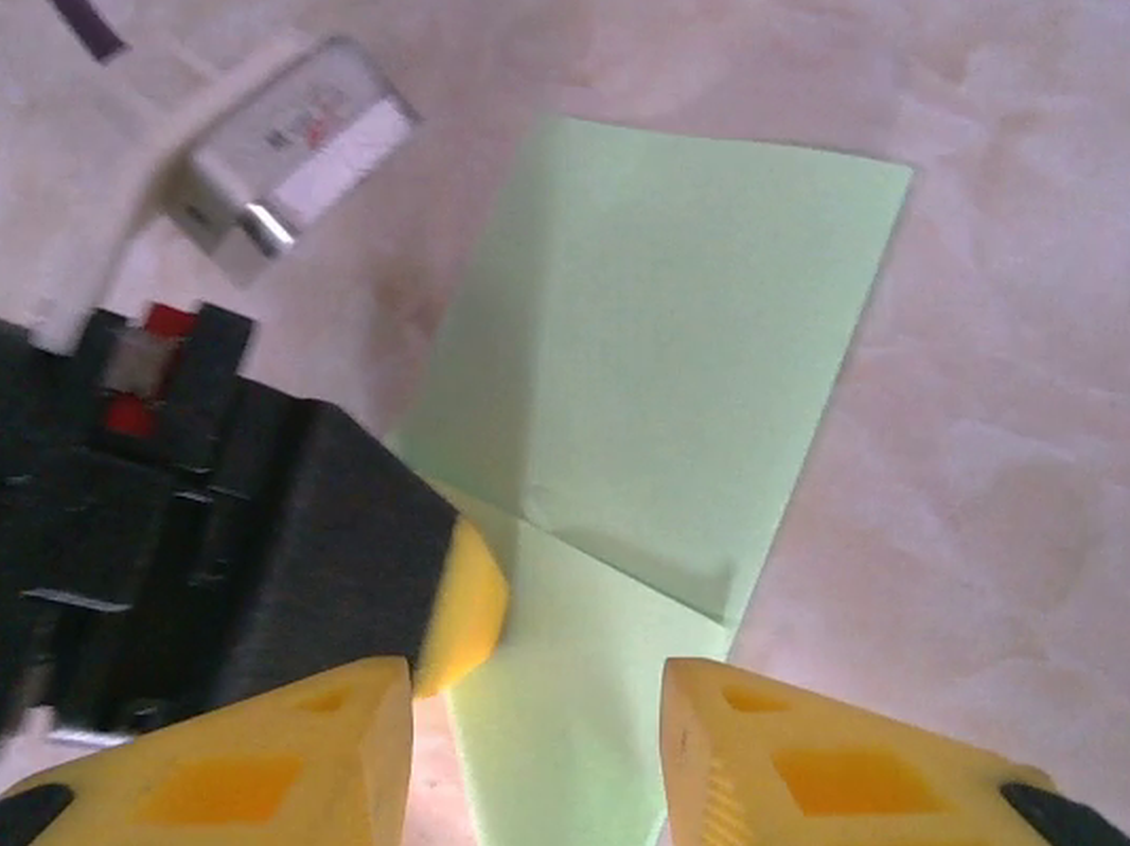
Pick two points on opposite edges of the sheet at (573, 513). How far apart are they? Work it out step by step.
Actual size ≈ 15.6 cm
Opposite edges: (468, 786), (717, 141)
Apparent size = sqrt((717 - 468)^2 + (786 - 141)^2) = 691 px
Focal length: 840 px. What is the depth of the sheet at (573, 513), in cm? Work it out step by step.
Distance = focal length * actual size / apparent size = 840 * 15.6 / 691 = 19.0 cm
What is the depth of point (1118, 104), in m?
0.16
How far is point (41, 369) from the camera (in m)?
0.13
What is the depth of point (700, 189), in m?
0.19
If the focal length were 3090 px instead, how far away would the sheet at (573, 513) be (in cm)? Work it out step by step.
Distance = focal length * actual size / apparent size = 3090 * 15.6 / 691 = 69.8 cm
